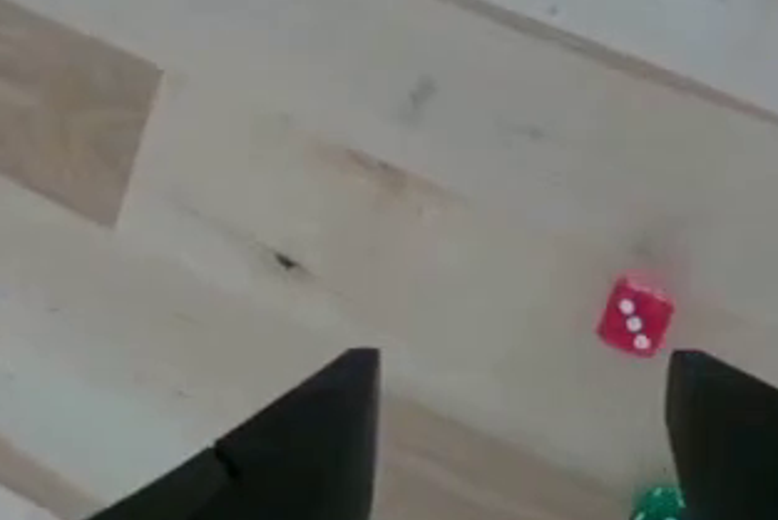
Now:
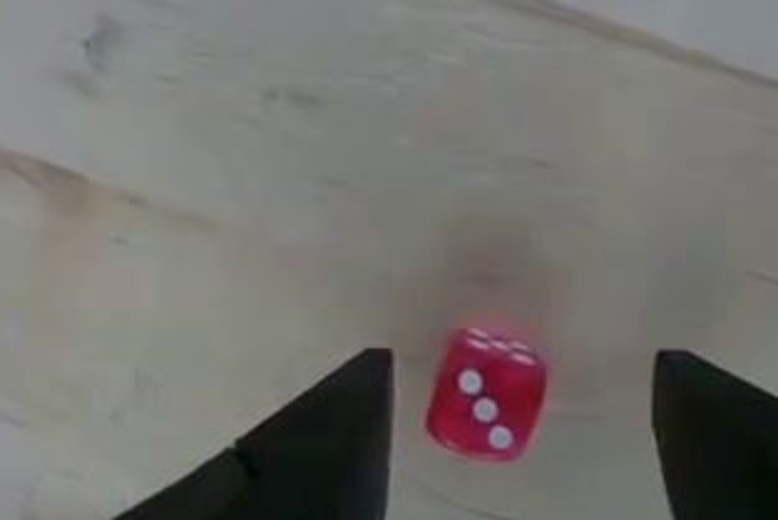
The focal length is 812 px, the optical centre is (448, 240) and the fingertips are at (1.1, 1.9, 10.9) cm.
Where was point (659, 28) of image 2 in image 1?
[766, 103]
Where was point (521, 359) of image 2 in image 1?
[659, 297]
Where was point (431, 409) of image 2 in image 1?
[601, 321]
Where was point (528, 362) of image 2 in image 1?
[662, 299]
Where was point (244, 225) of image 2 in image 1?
[498, 205]
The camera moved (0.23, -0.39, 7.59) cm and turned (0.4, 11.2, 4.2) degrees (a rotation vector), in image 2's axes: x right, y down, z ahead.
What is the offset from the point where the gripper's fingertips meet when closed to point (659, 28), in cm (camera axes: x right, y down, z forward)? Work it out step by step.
In image 1: (766, 103)
Lens distortion: small
Without the rotation = (766, 103) rotated by (-0.4, -11.2, -4.2) degrees = (584, 100)
Parallax in x = 584 - 659 = -75 px
Pixels from centre = 584 - 448 = 136 px
Depth = (focal length × move right - pixels from centre × move ahead) / parallax = (812 × 0.23 - 136 × 7.59) / (-75) = (186.76 - 1032.24) / (-75) = -845.48 / (-75) = 11.3 cm
Right of the camera = (x - centre x) × depth / focal length = (659 - 448) × 11.3 / 812 = 2.9 cm
Down from the camera = (y - centre y) × depth / focal length = (28 - 240) × 11.3 / 812 = -3.0 cm
Offset = (right, down, depth) - fingertips = (2.9, -3.0, 11.3) - (1.1, 1.9, 10.9) = (1.8, -4.9, 0.4) cm
Between the fingers? no
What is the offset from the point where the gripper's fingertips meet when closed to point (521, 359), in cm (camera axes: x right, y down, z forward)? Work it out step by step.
In image 1: (659, 297)
Lens distortion: small
Without the rotation = (659, 297) rotated by (-0.4, -11.2, -4.2) degrees = (500, 291)
Parallax in y = 291 - 359 = -68 px
Pixels from centre = 291 - 240 = 51 px
Depth = (focal length × move down - pixels from centre × move ahead) / parallax = (812 × (-0.39) - 51 × 7.59) / (-68) = (-316.68 - 387.09) / (-68) = -703.77 / (-68) = 10.3 cm
Right of the camera = (x - centre x) × depth / focal length = (521 - 448) × 10.3 / 812 = 0.9 cm
Down from the camera = (y - centre y) × depth / focal length = (359 - 240) × 10.3 / 812 = 1.5 cm
Offset = (right, down, depth) - fingertips = (0.9, 1.5, 10.3) - (1.1, 1.9, 10.9) = (-0.2, -0.4, -0.6) cm
Between the fingers? yes
